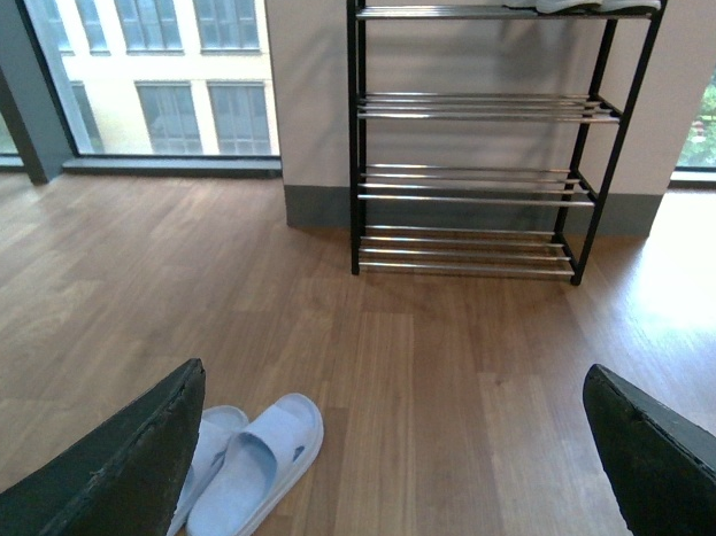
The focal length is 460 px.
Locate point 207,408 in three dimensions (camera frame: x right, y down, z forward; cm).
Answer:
(-23.5, 21.9, 70.9)

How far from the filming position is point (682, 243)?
3.698 feet

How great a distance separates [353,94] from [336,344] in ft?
1.495

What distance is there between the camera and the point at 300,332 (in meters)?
0.857

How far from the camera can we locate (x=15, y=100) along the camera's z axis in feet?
4.555

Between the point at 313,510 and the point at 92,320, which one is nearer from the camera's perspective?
the point at 313,510

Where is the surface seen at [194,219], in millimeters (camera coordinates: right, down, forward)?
(-450, -133, 1261)

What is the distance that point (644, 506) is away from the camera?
3.13 inches

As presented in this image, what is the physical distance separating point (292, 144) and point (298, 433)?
725 millimetres

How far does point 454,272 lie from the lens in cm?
102.4

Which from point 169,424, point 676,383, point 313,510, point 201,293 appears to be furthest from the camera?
point 201,293

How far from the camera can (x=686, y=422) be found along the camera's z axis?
0.077 meters

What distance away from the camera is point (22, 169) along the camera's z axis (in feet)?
5.107

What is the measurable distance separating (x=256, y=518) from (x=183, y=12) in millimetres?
1466

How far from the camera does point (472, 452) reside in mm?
647

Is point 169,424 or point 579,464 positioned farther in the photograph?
point 579,464

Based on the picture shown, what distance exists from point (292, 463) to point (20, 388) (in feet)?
1.646

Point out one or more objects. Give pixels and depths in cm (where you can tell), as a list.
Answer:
- slippers (260, 463): 61.4 cm
- rack (474, 107)
